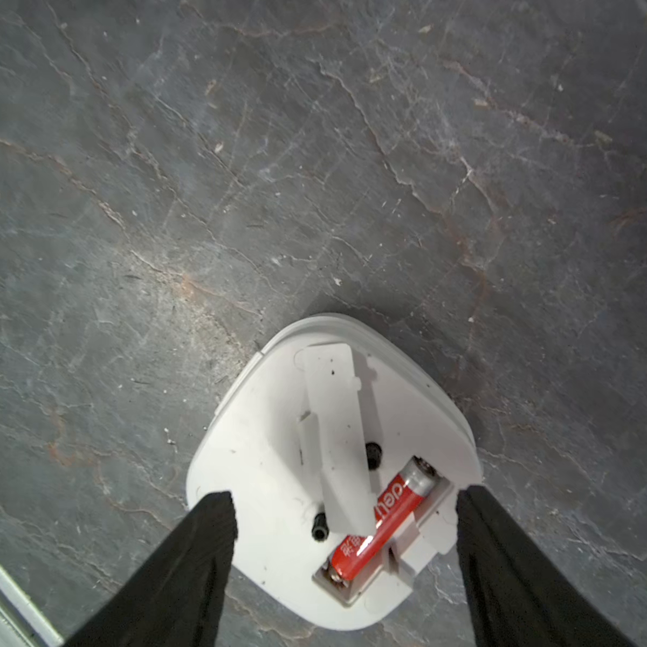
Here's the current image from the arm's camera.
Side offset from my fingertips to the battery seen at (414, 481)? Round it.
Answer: right: 2 cm
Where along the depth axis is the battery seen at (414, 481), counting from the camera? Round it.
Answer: approx. 12 cm
